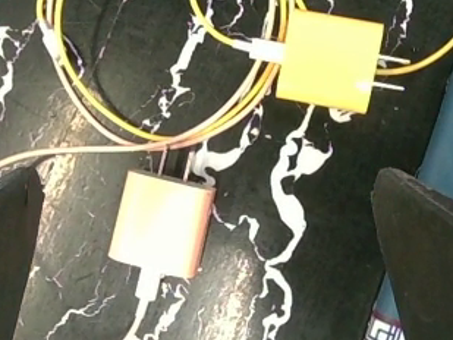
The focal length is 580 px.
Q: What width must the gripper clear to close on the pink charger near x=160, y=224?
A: 1.6 inches
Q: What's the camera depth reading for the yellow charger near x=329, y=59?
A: 10.1 inches
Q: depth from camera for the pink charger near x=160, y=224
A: 10.4 inches
